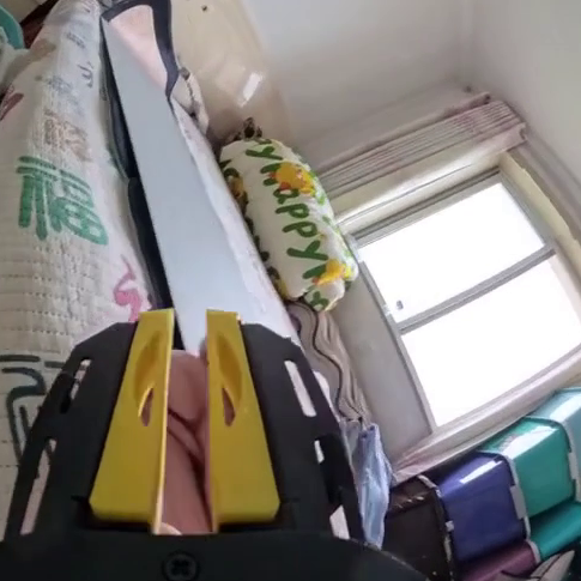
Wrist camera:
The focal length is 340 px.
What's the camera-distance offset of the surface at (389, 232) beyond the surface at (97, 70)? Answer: 2.23m
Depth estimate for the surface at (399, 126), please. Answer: 2.75m
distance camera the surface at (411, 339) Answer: 2.49m
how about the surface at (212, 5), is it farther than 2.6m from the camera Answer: No
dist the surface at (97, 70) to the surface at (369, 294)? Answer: 2.18m
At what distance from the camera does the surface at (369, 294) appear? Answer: 2.45m
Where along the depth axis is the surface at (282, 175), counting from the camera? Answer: 2.01m
